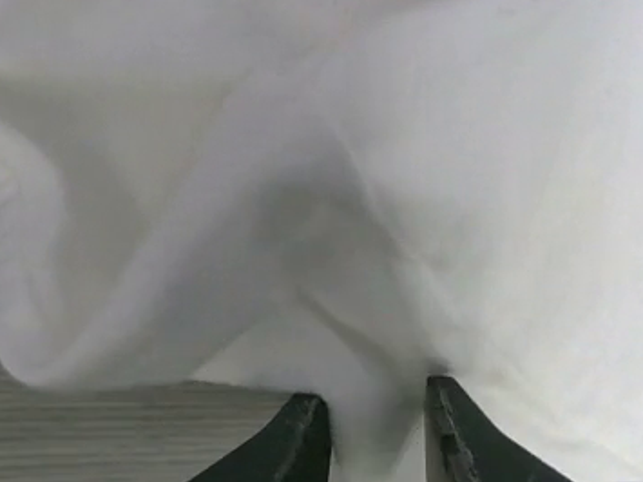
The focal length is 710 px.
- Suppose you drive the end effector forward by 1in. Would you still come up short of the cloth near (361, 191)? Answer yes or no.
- no
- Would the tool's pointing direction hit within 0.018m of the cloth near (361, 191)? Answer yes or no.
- no
